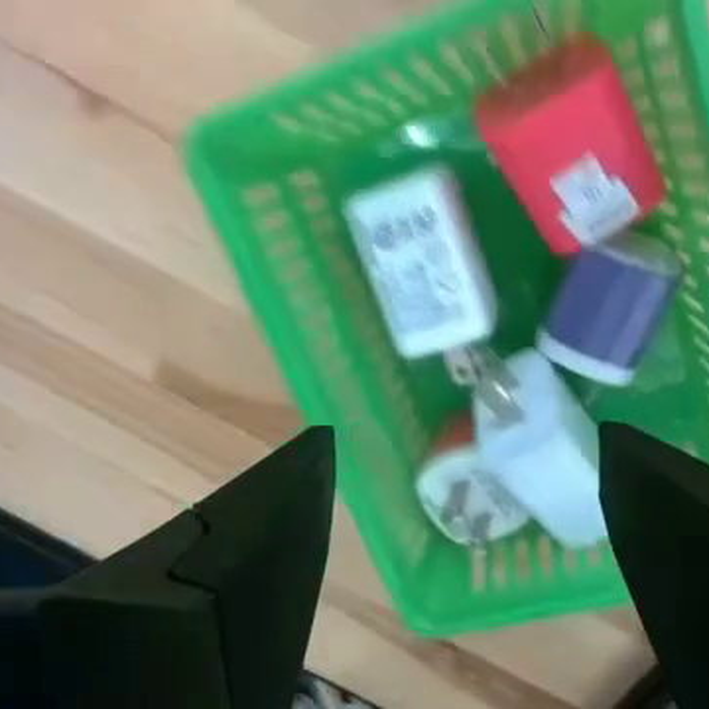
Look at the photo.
<question>On the horizontal interval spanning the centers of the red block at pixel (576, 130) and the white block at pixel (422, 257), which end, right or left, is the white block at pixel (422, 257) at? Return JSON.</question>
<answer>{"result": "left"}</answer>
<question>Suppose the image is rotated so its right edge becomes the top edge. Would the white block at pixel (422, 257) be above or below the red block at pixel (576, 130)? Return JSON.</question>
<answer>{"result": "below"}</answer>
<question>To hide the white plug at pixel (532, 457), which half of the photo should you cover, the left or right? Return JSON.</question>
<answer>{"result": "right"}</answer>
<question>If the camera had to dodge the white plug at pixel (532, 457), which way should it dodge, right or left? Return JSON.</question>
<answer>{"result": "left"}</answer>
